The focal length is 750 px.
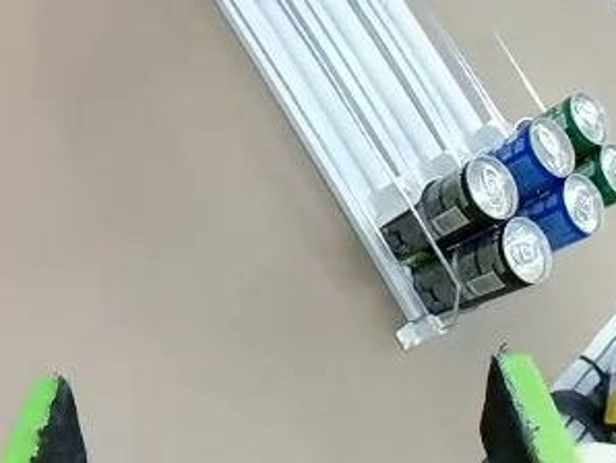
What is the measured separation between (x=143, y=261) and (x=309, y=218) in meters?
0.15

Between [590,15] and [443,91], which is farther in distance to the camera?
[590,15]

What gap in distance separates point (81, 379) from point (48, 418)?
0.38m

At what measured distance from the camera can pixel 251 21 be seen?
2.105 ft

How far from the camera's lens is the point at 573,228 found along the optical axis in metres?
0.58

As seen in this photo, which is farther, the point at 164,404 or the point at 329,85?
the point at 329,85

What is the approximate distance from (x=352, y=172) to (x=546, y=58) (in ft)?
1.27

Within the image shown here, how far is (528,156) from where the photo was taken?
1.888 feet

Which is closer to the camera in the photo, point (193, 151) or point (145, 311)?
point (145, 311)

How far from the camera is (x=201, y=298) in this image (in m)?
0.55

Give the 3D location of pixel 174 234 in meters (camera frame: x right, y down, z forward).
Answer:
(-0.099, 0.003, 0.549)

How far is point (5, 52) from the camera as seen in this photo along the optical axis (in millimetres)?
519

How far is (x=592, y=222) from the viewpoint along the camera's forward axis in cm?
58.1

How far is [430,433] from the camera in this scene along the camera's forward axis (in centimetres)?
61.5

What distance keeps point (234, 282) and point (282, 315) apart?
0.05 meters

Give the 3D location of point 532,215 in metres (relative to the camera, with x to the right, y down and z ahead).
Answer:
(0.185, -0.011, 0.599)

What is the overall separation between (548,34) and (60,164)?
65.6 cm

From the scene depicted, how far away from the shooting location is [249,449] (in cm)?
52.7

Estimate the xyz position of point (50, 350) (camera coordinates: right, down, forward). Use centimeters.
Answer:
(-17.0, 8.1, 47.5)

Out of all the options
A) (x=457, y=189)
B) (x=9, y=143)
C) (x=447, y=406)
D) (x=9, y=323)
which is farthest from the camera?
(x=447, y=406)

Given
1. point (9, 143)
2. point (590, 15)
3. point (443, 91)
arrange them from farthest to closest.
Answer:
1. point (590, 15)
2. point (443, 91)
3. point (9, 143)

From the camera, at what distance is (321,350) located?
0.58 metres
